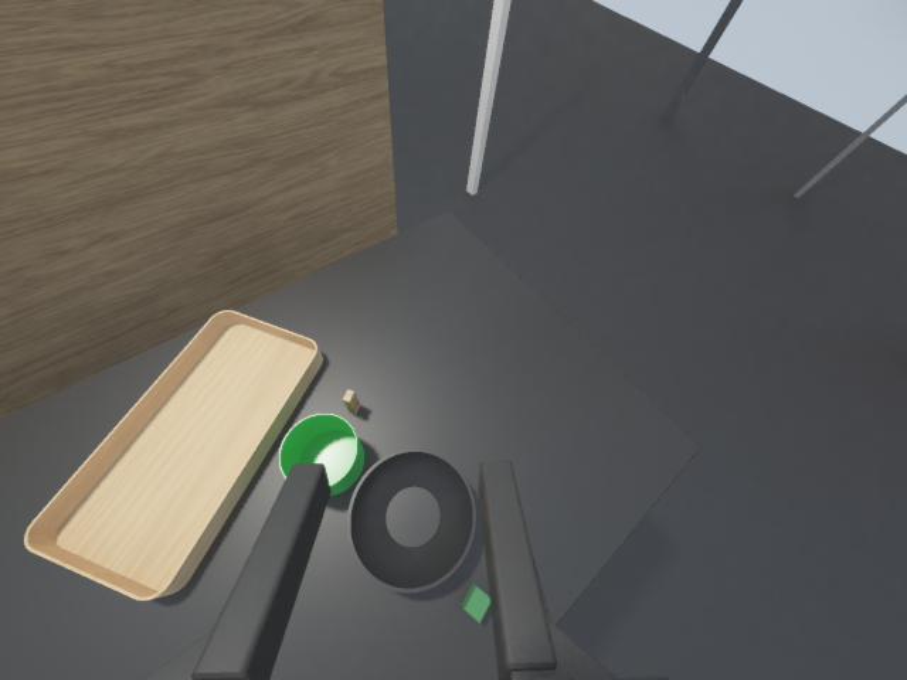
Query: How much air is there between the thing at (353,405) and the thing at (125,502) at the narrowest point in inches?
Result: 2.7 inches
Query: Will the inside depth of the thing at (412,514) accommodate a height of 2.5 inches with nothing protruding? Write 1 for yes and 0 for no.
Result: 0
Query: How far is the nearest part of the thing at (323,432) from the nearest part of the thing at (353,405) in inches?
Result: 0.9 inches
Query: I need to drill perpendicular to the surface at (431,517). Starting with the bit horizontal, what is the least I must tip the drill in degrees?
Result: 89°
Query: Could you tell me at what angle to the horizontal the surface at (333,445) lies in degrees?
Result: 0°
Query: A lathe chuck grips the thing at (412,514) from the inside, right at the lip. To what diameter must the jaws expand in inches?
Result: 5.2 inches
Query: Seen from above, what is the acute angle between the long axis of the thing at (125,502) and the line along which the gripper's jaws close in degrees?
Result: 70°
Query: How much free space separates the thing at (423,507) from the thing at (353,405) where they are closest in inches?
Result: 3.1 inches
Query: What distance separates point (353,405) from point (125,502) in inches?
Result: 10.6 inches
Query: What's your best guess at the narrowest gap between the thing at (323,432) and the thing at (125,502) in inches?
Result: 1.5 inches
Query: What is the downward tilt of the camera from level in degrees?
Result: 60°
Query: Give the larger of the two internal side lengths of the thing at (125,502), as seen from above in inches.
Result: 12.0 inches
